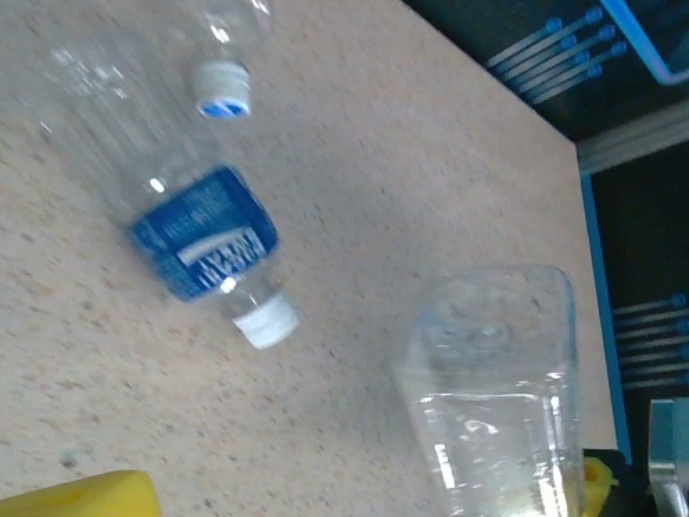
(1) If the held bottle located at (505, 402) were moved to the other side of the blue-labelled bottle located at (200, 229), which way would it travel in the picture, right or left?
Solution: Left
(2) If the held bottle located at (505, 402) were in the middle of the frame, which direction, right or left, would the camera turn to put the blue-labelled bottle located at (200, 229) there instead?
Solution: Left
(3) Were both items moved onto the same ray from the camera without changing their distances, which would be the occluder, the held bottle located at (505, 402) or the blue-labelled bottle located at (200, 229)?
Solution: The held bottle
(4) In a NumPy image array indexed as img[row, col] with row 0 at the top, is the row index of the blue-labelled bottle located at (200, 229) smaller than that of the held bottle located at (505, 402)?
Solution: Yes
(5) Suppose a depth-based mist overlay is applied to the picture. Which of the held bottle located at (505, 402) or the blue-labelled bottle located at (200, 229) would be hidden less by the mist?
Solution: The held bottle
